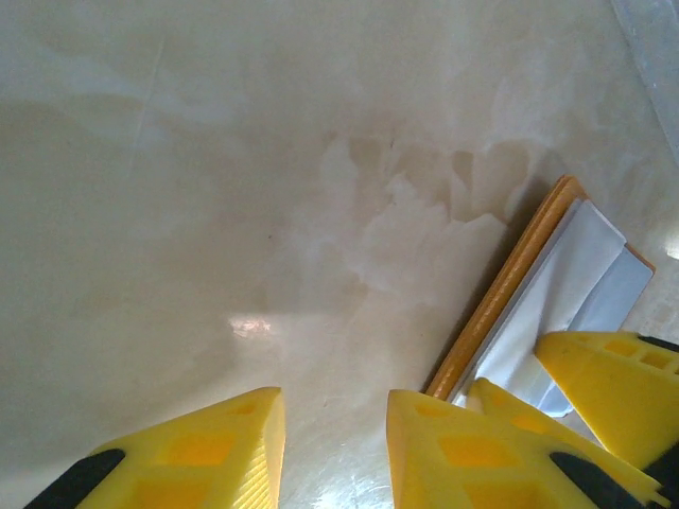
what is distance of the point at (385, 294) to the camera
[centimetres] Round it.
Maybe 12 centimetres.

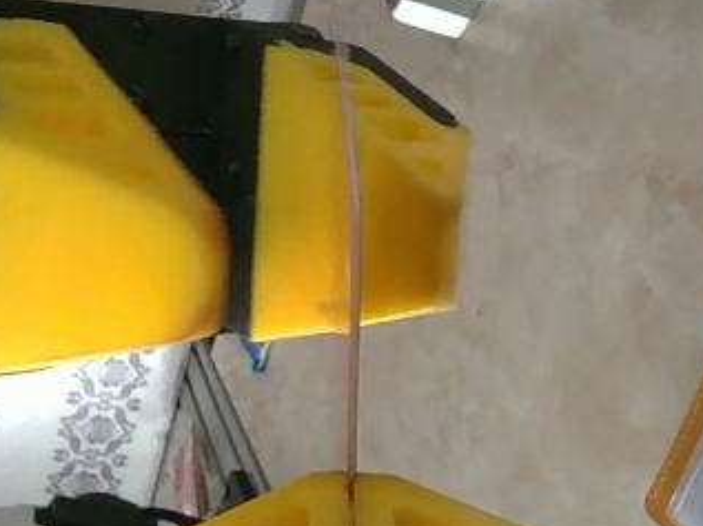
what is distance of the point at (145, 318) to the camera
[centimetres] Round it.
Maybe 11 centimetres.

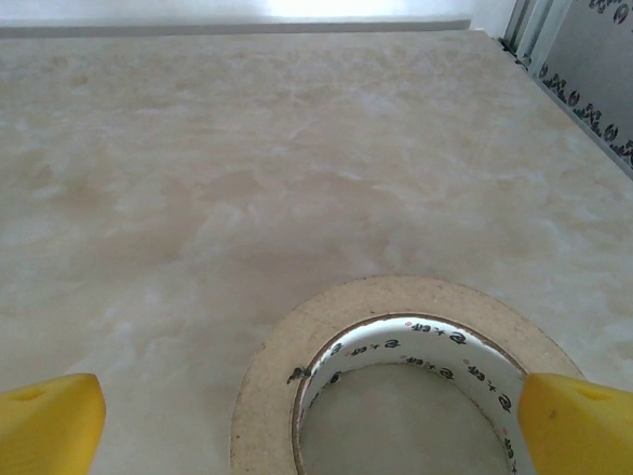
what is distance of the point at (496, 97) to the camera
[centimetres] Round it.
Maybe 34 centimetres.

